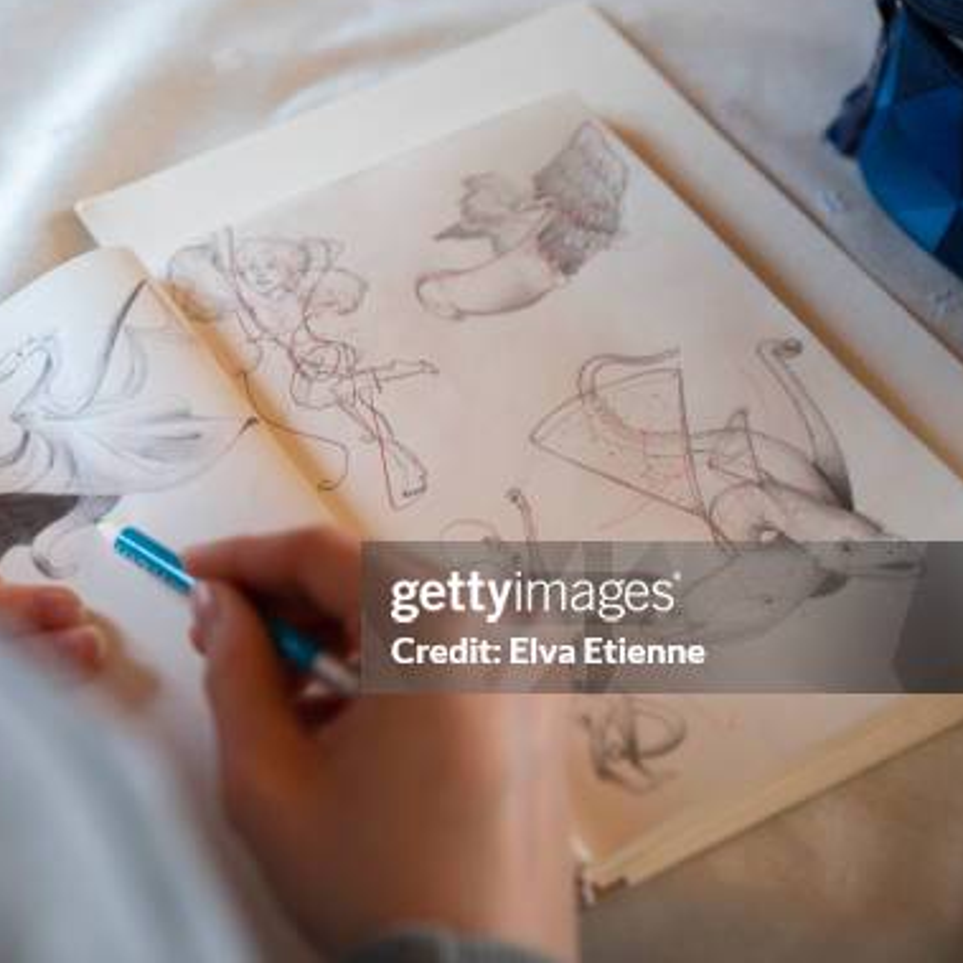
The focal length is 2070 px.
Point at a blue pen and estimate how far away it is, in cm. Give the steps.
Pixel: (278, 628)
Edge pixels: (102, 524), (354, 687)
Span in pixels = √((354 − 102)² + (687 − 524)²) = 300 px
True span ≈ 10.5 cm
Depth = focal length × true span / span in pixels = 2070 × 10.5 / 300 = 72.5 cm
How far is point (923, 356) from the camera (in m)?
0.819
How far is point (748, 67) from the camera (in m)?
0.927
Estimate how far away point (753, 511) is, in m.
0.773
